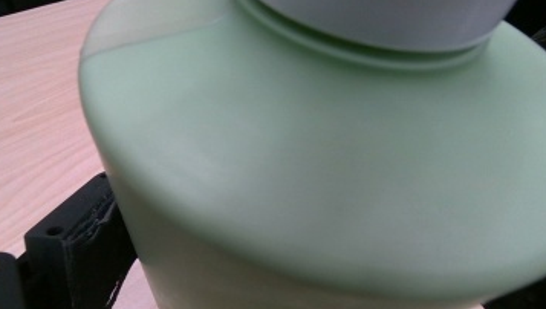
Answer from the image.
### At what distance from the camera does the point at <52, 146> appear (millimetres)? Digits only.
254

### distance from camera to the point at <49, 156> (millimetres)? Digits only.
247

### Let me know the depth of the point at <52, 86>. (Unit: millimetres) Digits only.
298

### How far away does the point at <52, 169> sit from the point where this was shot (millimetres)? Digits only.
240

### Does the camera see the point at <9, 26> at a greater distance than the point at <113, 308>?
Yes.

